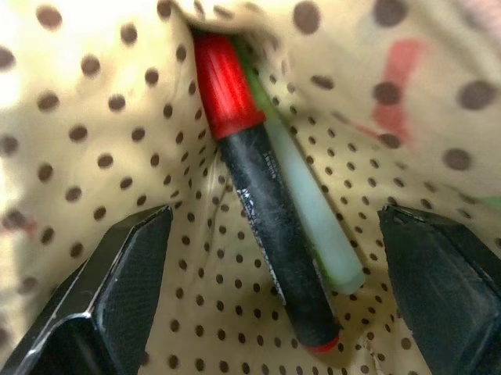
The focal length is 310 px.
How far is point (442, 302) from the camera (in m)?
0.070
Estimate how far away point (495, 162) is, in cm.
6.2
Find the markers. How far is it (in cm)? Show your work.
Location: (258, 203)
Edge pixels: (241, 201), (286, 184)
Size in pixels = √((286 − 241)² + (201 − 184)²) = 48 px
Real size ≈ 1.8 cm
Distance = focal length × real size / size in pixels = 310 × 1.8 / 48 = 11.6 cm
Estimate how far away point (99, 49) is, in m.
0.071
